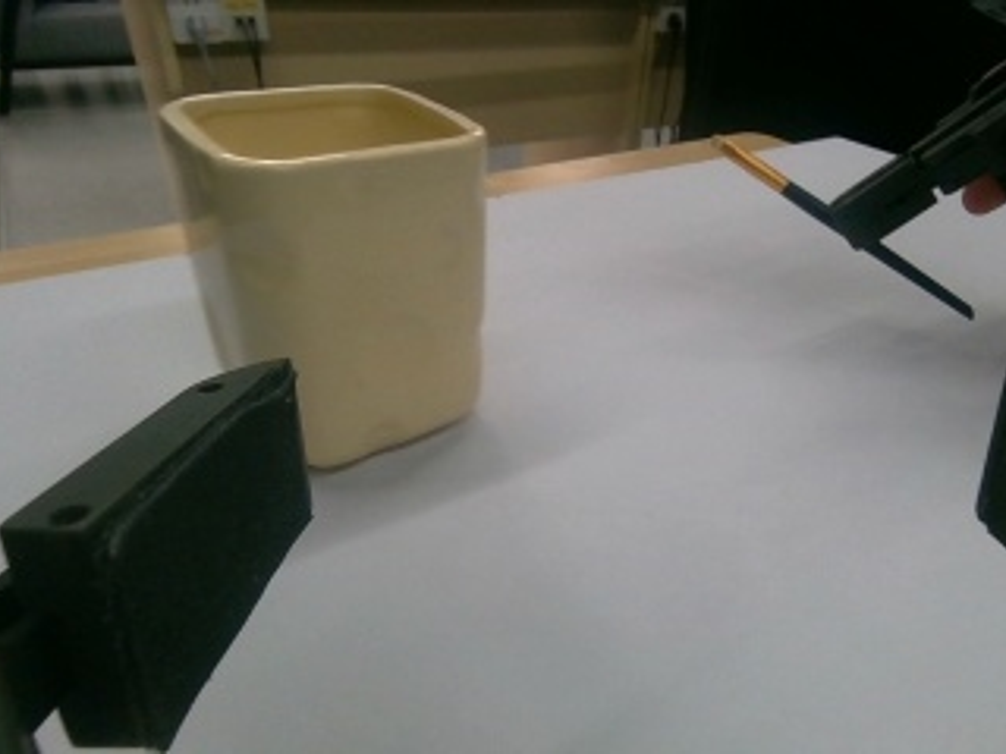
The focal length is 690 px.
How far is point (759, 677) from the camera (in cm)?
19.2
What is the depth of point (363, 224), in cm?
19.5
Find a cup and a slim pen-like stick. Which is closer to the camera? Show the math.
Cup: at (328, 174), depth ≈ 18.2 cm
Slim pen-like stick: at (913, 271), depth ≈ 32.9 cm
Comparison: 18.2 < 32.9
Closer: cup
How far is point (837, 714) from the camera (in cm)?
18.4
